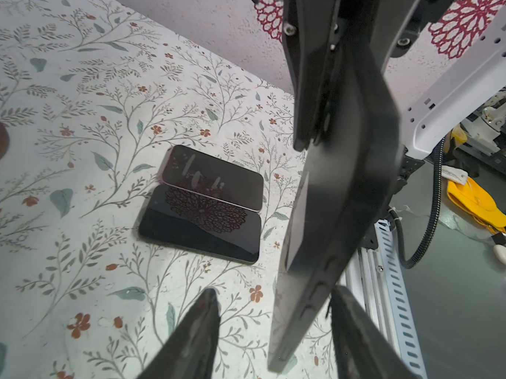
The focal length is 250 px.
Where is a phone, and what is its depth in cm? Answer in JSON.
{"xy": [190, 222], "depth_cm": 30.8}
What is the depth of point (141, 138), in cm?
36.2
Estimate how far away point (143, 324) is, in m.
0.233
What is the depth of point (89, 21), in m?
0.470
